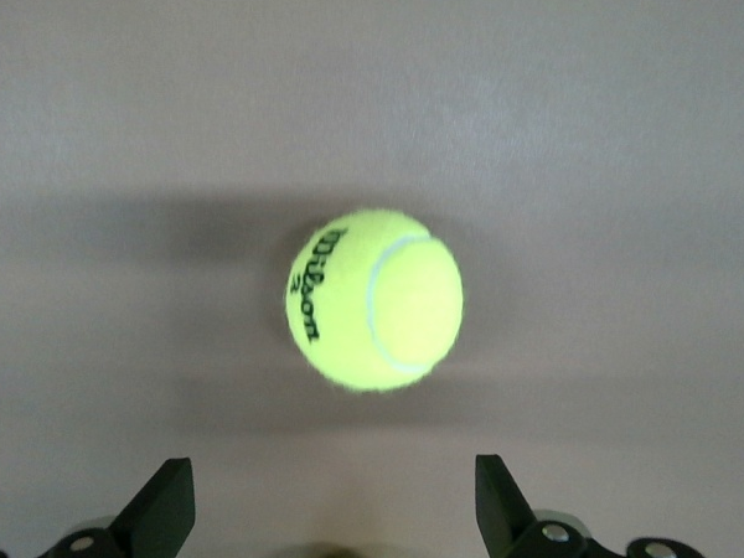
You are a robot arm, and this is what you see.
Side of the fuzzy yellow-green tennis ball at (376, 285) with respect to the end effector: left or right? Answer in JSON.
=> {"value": "right"}
